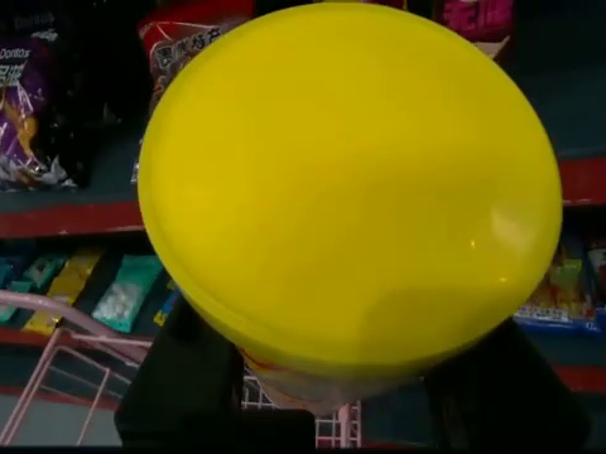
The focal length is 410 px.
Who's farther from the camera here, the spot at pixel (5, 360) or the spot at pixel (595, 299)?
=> spot at pixel (5, 360)
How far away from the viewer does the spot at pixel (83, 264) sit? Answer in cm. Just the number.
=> 111.0
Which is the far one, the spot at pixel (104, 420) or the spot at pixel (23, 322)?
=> spot at pixel (104, 420)
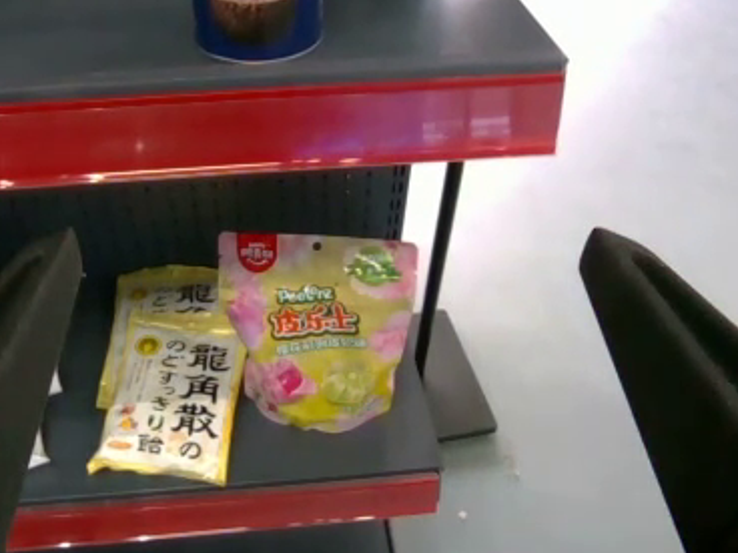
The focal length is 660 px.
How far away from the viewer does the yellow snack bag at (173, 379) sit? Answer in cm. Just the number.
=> 66.6
